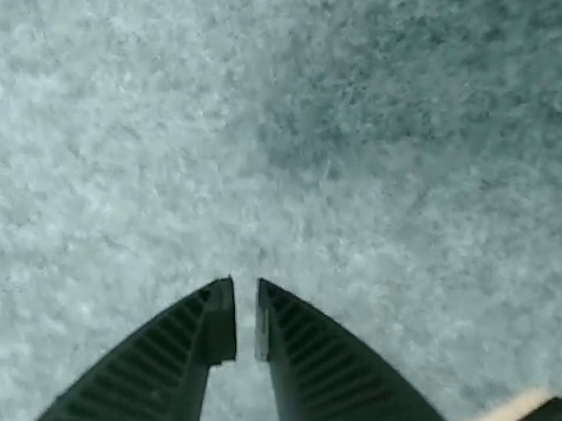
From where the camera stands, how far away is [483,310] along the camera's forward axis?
174 millimetres

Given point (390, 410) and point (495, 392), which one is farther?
point (495, 392)

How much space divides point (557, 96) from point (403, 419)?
0.107 m

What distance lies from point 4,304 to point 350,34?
0.458ft

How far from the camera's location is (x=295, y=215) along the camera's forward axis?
0.163 meters

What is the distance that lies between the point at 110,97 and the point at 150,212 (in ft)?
0.120

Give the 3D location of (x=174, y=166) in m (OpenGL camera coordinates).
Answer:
(-0.032, 0.013, -0.157)

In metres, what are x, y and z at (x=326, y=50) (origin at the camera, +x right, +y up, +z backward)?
(0.012, 0.044, -0.144)

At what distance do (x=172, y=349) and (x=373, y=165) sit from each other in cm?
8.2

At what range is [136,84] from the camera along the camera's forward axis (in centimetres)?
14.8

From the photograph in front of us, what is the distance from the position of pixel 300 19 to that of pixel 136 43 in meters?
0.045

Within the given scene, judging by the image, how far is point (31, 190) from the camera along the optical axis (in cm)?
16.0

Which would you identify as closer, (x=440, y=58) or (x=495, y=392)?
(x=440, y=58)

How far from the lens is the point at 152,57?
145 millimetres

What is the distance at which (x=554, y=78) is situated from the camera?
0.147 m

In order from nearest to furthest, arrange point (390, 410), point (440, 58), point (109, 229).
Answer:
point (390, 410)
point (440, 58)
point (109, 229)

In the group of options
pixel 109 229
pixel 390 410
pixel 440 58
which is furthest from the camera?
pixel 109 229

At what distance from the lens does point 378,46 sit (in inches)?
5.67

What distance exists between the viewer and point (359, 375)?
0.319 feet

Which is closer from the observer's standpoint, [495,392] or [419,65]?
[419,65]

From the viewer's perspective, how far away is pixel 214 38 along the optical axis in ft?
0.469

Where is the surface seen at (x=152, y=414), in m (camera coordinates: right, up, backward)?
(-0.021, -0.033, -0.087)

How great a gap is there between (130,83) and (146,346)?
0.253 feet
